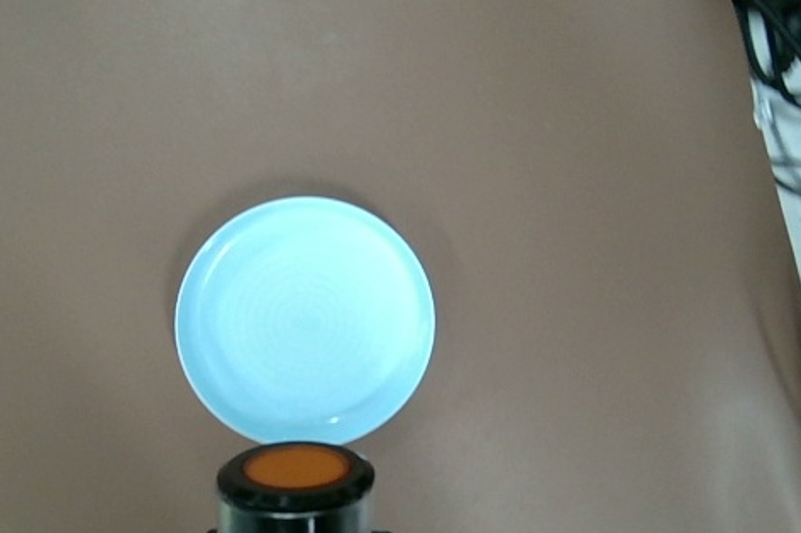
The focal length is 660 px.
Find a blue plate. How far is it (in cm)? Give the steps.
Pixel: (305, 317)
Endpoints: (175, 317), (434, 323)
Size in pixels = √((434 − 175)² + (323 − 317)²) = 259 px
Physical size ≈ 18.6 cm
Depth = focal length × physical size / size in pixels = 660 × 18.6 / 259 = 47.4 cm
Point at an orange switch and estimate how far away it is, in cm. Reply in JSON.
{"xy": [295, 506], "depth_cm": 14.3}
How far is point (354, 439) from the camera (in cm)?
50.8
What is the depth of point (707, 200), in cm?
49.3
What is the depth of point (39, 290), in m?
0.465
